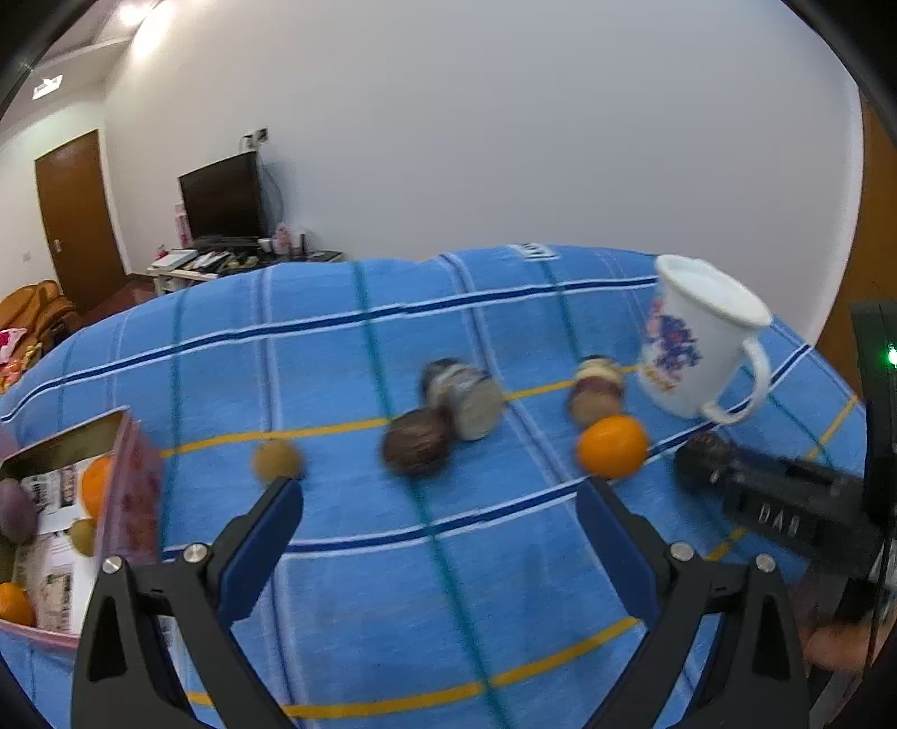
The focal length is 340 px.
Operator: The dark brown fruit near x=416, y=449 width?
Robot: 1.4 inches
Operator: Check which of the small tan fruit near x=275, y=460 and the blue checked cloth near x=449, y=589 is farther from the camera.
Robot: the small tan fruit
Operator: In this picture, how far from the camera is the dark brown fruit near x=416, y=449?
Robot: 6.6 inches
